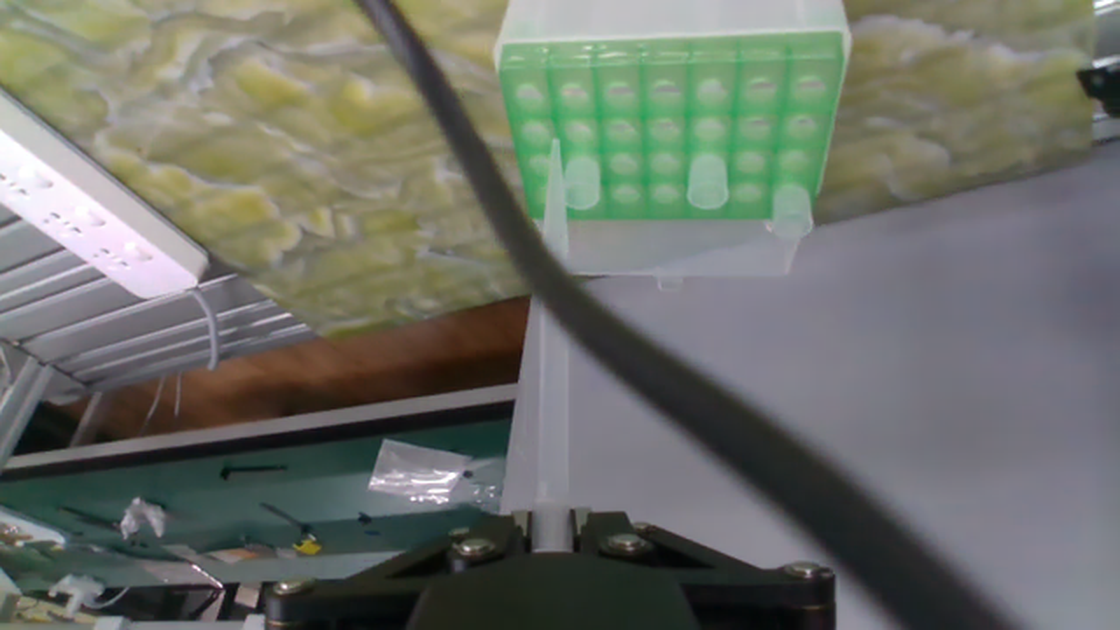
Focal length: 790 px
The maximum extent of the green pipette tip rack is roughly 119 millimetres.
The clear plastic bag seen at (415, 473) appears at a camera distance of 1193 millimetres.
